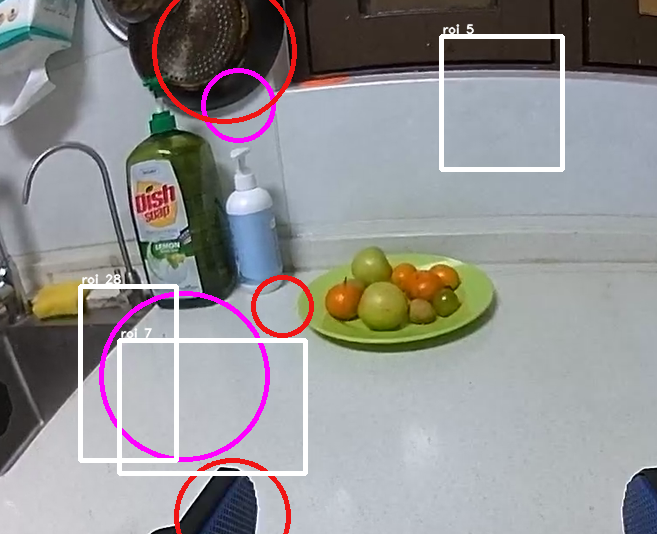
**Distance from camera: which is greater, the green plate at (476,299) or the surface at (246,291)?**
the surface at (246,291)

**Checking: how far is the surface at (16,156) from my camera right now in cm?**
about 80.9 cm

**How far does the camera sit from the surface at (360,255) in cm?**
about 64.7 cm

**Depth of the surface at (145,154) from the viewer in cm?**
about 62.3 cm

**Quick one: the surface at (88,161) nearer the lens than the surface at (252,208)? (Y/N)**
N

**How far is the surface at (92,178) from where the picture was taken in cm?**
about 79.4 cm

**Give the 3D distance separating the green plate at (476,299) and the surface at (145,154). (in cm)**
about 43.1 cm

